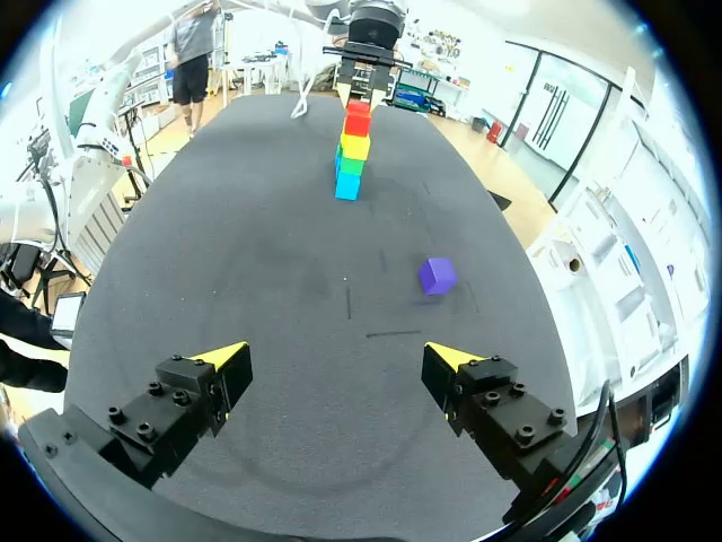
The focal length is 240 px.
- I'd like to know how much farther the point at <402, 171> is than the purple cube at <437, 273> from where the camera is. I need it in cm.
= 16.9
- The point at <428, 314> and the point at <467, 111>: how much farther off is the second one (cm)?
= 324.6
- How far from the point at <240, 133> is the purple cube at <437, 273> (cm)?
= 47.8
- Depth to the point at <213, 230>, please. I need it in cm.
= 26.1
